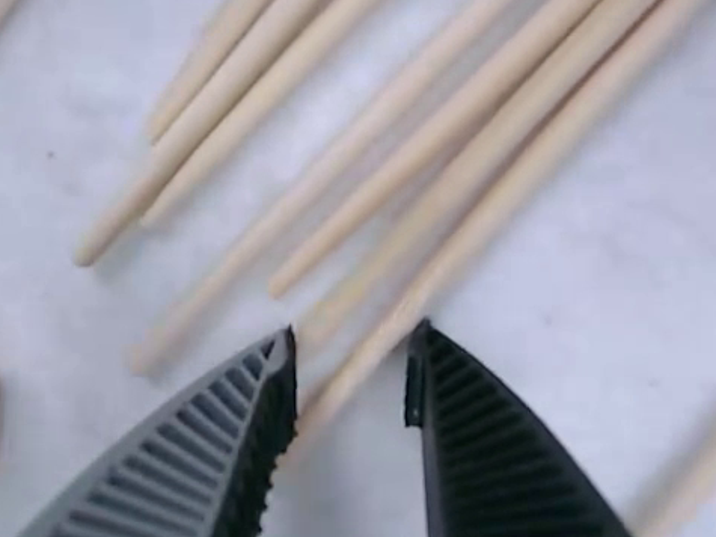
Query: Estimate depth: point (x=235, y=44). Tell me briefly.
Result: Somewhere near 132 millimeters.
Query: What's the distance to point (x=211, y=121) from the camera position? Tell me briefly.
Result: 136 millimeters.
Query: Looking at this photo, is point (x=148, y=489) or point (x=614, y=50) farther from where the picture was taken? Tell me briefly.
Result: Point (x=614, y=50) is farther.
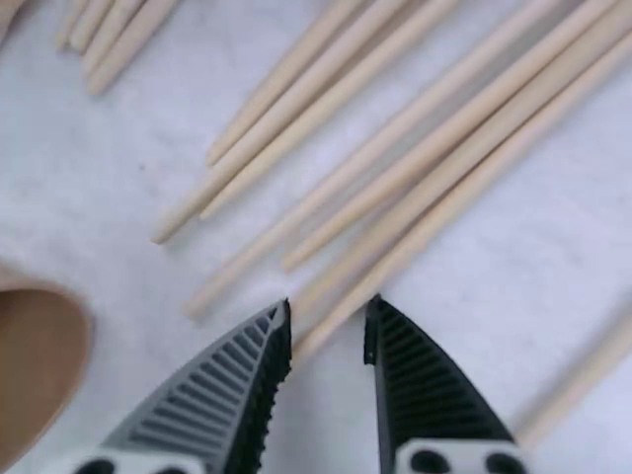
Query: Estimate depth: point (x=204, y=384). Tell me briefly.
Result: Somewhere near 93 millimeters.
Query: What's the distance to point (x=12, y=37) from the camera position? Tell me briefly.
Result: 157 millimeters.
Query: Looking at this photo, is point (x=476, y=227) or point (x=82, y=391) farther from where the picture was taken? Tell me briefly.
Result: Point (x=82, y=391) is farther.
